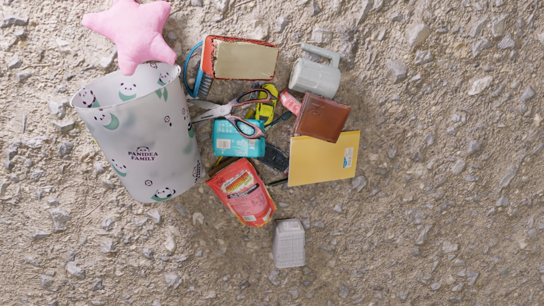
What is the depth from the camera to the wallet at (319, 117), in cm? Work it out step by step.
Edges: (300, 111), (344, 126)
Actual span across the line of sight ≈ 11.1 cm
Apparent span = √((344 − 300)² + (126 − 111)²) = 46 px
Focal length ≈ 390 px
Depth = focal length × actual span ÷ apparent span = 390 × 11.1 ÷ 46 = 94.1 cm
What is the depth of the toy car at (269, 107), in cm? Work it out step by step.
Edges: (274, 84), (264, 125)
Actual span across the line of sight ≈ 10.4 cm
Apparent span = √((274 − 264)² + (125 − 84)²) = 42 px
Depth = focal length × actual span ÷ apparent span = 390 × 10.4 ÷ 42 = 96.6 cm
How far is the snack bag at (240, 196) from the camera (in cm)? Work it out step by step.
Edges: (218, 165), (268, 222)
Actual span across the line of sight ≈ 20.0 cm
Apparent span = √((268 − 218)² + (222 − 165)²) = 76 px
Depth = focal length × actual span ÷ apparent span = 390 × 20.0 ÷ 76 = 102.6 cm
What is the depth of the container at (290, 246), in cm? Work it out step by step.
Edges: (288, 218), (288, 267)
Actual span across the line of sight ≈ 14.1 cm
Apparent span = 267 − 218 = 49 px
Depth = focal length × actual span ÷ apparent span = 390 × 14.1 ÷ 49 = 112.2 cm
